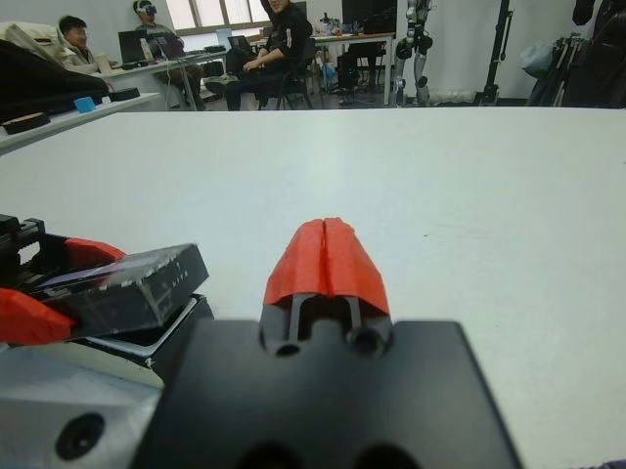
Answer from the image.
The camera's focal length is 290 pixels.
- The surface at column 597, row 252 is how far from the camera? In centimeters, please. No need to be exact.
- That's 21 centimeters.
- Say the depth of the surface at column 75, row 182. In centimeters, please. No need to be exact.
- Approximately 43 centimeters.
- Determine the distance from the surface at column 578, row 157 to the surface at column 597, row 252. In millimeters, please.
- Around 212 millimeters.
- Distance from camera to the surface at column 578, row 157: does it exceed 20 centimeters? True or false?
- true
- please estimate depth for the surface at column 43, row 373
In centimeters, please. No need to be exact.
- 16 centimeters or so.
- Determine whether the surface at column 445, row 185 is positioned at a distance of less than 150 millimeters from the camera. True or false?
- false
